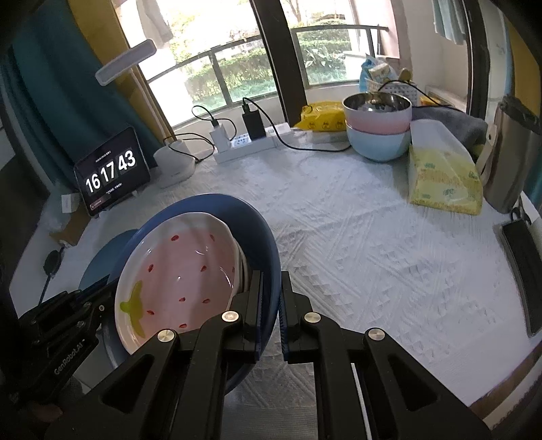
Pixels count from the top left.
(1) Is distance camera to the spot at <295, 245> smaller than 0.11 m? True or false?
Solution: False.
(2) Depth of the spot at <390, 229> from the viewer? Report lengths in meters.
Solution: 0.225
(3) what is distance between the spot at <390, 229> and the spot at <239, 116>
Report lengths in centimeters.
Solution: 191.0
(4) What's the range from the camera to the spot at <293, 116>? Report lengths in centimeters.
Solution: 54.7
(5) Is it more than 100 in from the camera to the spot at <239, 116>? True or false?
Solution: False.
